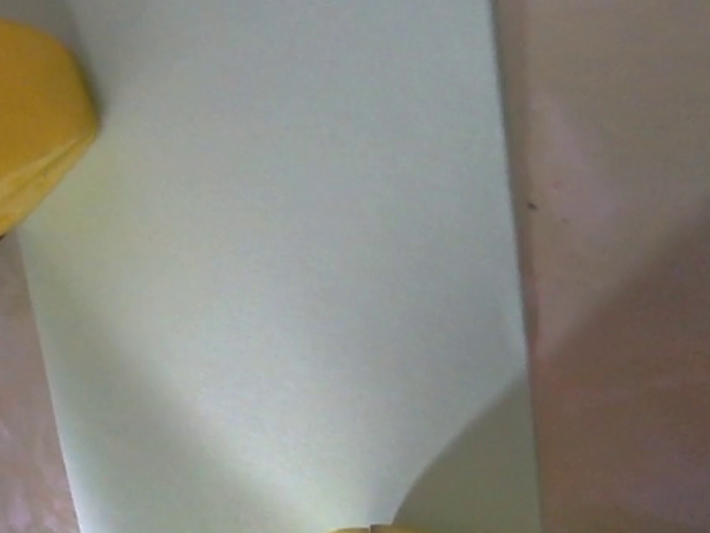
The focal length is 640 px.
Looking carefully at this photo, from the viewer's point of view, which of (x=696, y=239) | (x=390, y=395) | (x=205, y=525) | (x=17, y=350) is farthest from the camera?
(x=17, y=350)

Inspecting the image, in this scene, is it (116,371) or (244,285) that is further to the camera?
(116,371)

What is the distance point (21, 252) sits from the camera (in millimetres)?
124

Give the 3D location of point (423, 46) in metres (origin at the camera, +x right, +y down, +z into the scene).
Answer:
(0.007, -0.024, 0.071)

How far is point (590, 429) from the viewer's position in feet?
0.23

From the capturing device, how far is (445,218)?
0.07 meters

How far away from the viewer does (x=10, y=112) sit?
0.286 feet

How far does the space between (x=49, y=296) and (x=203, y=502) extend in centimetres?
5.0

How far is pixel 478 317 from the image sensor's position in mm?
74

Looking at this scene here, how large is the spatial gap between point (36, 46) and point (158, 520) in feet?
0.28

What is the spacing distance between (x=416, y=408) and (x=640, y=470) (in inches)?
1.09

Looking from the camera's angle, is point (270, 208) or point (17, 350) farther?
point (17, 350)

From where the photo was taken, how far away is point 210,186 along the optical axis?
0.304 ft

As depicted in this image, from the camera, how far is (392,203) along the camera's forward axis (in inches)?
3.04

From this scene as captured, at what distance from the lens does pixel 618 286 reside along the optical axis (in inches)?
2.56

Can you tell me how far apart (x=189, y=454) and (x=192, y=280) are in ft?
0.11

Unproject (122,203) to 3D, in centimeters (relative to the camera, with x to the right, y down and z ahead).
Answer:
(-3.8, -1.0, 10.4)

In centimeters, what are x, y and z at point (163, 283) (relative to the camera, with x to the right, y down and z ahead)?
(-3.1, 0.3, 10.4)

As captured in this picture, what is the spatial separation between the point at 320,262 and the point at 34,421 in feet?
0.30

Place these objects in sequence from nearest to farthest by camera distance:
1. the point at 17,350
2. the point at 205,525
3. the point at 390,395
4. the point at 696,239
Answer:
1. the point at 696,239
2. the point at 390,395
3. the point at 205,525
4. the point at 17,350

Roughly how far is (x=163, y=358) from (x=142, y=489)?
0.03 meters

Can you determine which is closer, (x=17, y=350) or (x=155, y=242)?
(x=155, y=242)

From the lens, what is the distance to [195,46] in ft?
0.29
